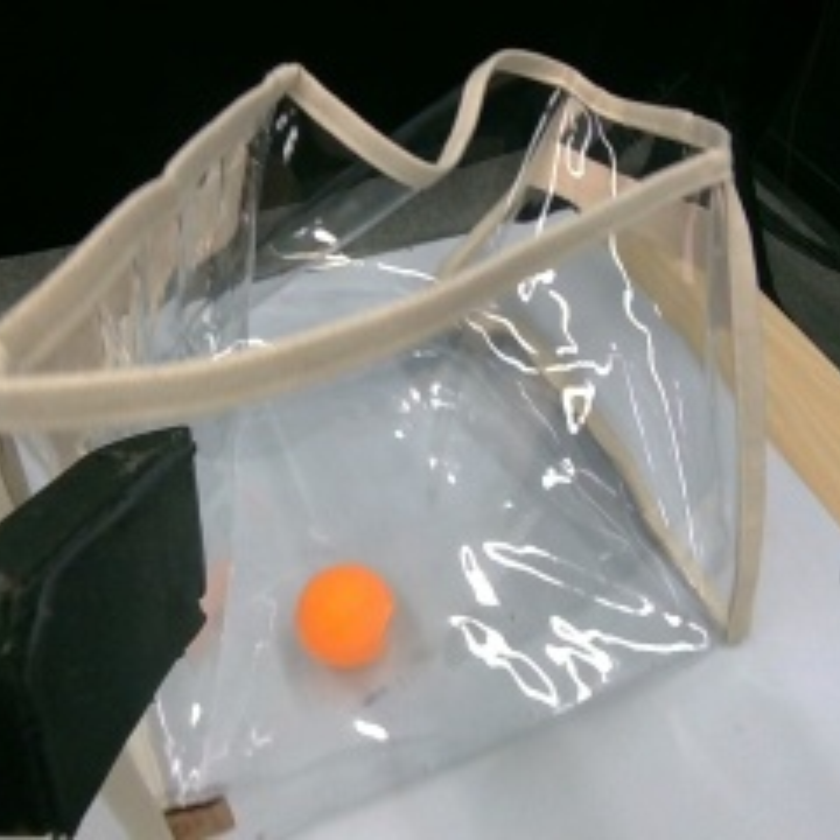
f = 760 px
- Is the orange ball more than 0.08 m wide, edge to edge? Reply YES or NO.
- NO
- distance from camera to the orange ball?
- 0.319 m
